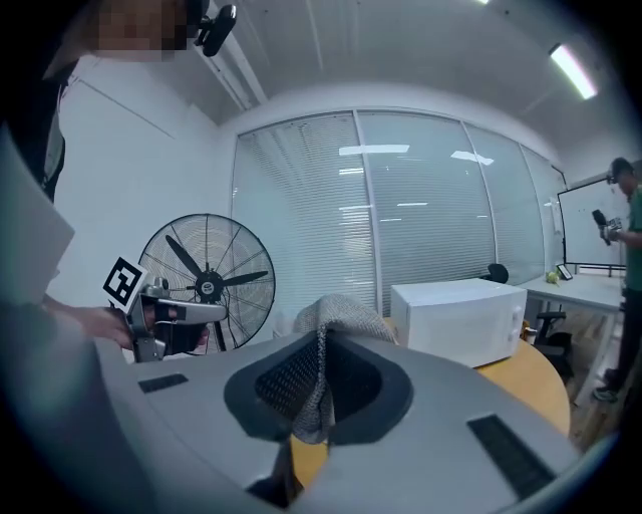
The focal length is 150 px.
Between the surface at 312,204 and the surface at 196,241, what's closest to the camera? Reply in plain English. The surface at 196,241, it seems.
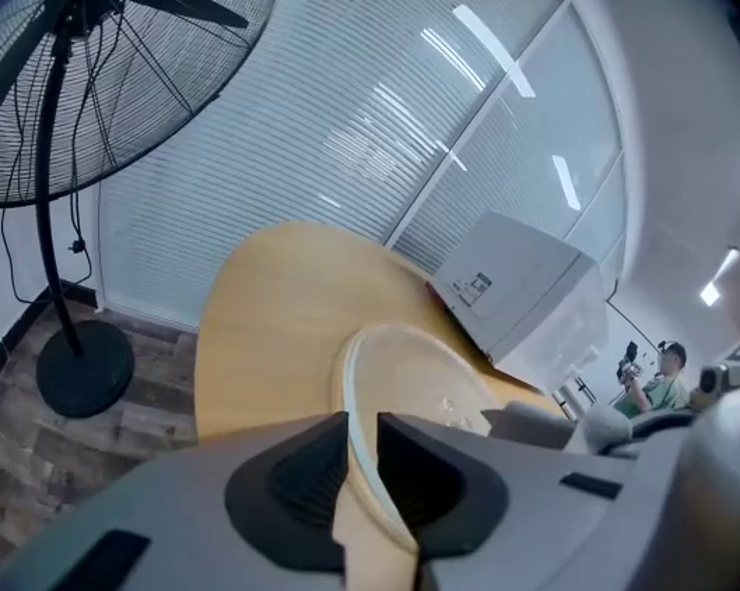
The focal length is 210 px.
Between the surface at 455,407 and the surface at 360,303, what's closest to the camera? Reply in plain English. The surface at 455,407, it seems.
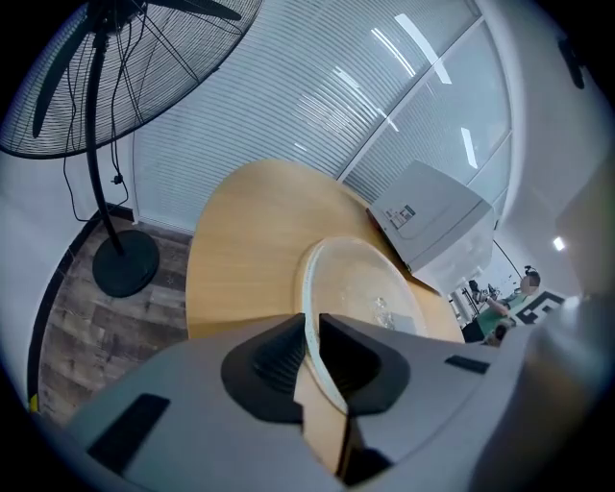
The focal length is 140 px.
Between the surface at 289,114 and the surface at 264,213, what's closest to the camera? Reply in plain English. The surface at 264,213, it seems.
